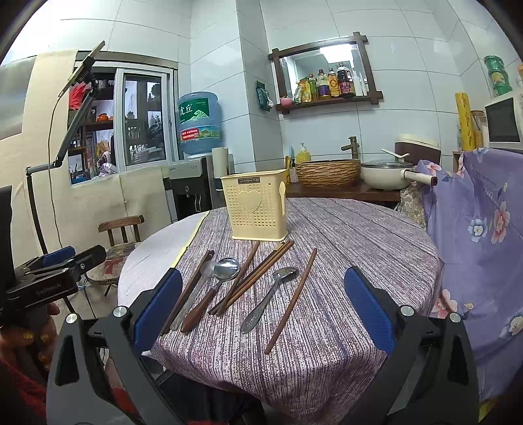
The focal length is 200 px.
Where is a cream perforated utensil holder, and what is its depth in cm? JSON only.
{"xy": [255, 196], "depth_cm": 43.8}
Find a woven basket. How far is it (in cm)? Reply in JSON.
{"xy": [340, 171], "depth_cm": 92.8}
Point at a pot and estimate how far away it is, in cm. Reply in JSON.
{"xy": [396, 174], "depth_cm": 73.2}
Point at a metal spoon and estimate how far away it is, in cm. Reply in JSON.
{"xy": [253, 317], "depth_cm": 22.3}
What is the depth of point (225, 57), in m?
1.044
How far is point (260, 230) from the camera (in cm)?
46.0
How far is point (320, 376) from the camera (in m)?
0.140
